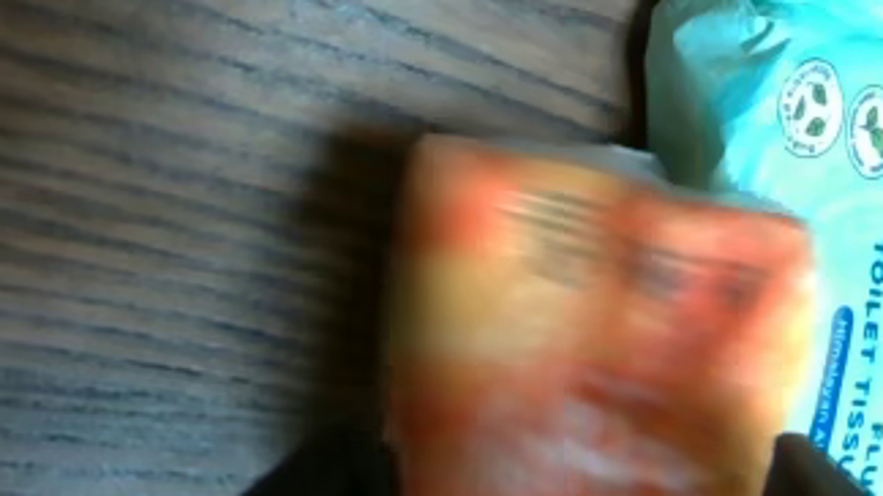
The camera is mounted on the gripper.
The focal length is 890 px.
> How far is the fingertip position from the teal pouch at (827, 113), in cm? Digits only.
7
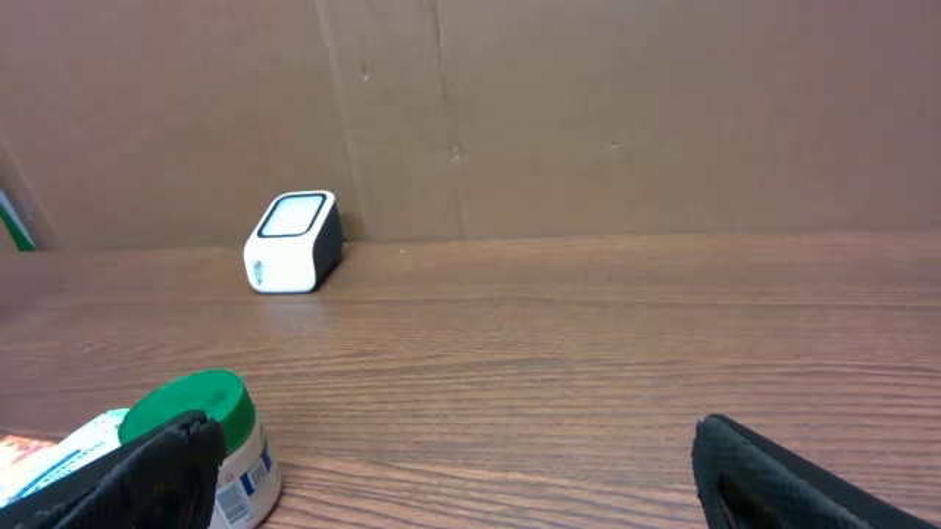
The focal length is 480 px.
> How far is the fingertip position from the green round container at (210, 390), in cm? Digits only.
24
